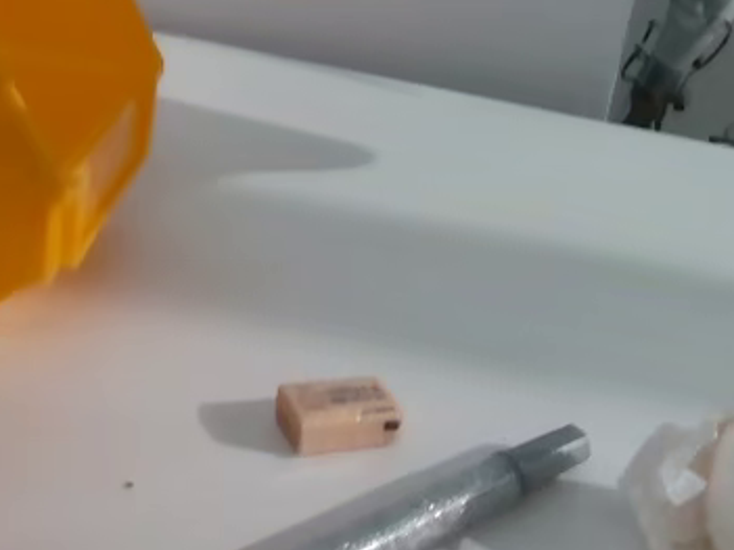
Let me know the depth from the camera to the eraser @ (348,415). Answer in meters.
0.367m

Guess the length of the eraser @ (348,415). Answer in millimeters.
35mm

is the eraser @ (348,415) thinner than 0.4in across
no

